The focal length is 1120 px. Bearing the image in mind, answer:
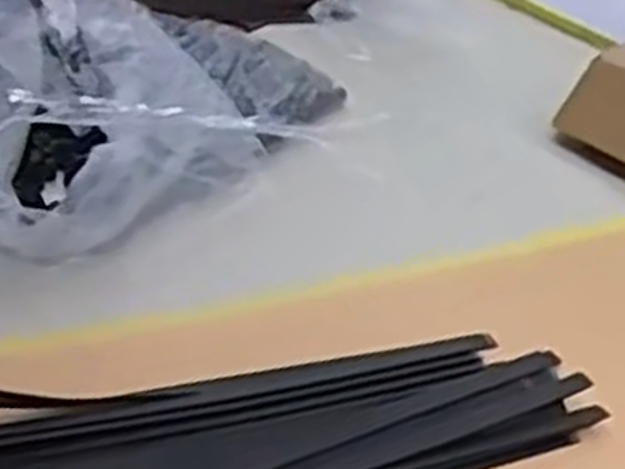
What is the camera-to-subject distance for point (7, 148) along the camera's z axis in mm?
879

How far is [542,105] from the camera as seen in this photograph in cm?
115.8

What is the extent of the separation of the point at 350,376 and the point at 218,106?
0.326 metres

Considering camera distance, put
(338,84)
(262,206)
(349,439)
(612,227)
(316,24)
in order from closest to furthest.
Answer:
(349,439) → (262,206) → (612,227) → (338,84) → (316,24)

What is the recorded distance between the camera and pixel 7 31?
1.040m

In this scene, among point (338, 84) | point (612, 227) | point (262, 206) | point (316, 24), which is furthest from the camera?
point (316, 24)

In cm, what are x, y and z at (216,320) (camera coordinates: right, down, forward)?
(-6.9, 6.2, 80.8)

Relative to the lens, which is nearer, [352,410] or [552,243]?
[352,410]

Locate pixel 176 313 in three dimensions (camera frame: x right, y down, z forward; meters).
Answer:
(-0.098, 0.057, 0.808)

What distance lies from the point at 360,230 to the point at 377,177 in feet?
0.278

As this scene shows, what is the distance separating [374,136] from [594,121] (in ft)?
0.694

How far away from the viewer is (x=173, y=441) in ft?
2.299

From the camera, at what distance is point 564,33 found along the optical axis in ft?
4.167

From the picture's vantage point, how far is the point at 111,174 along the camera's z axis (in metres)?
0.843

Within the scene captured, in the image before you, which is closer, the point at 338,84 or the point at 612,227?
the point at 612,227

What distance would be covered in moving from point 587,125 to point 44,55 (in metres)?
0.520

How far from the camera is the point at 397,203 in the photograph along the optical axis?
3.295 ft

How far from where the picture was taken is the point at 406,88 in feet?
3.838

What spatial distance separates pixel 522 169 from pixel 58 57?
1.493 ft

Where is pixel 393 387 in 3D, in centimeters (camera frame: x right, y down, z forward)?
(5.3, 10.3, 77.0)

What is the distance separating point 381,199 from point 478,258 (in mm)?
117

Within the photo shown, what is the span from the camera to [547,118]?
3.781 feet

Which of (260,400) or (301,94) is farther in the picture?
(301,94)
